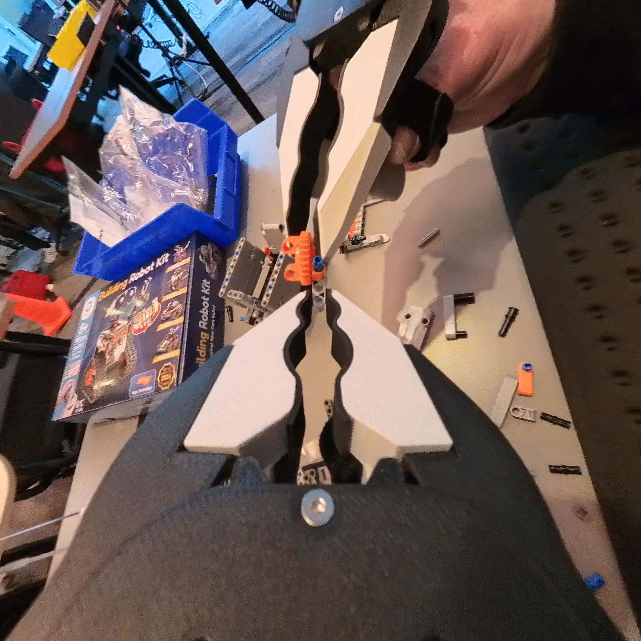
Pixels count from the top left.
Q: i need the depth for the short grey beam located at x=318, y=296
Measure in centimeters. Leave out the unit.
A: 14.8
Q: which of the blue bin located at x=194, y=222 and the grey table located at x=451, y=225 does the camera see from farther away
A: blue bin
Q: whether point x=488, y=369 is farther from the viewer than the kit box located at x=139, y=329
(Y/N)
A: N
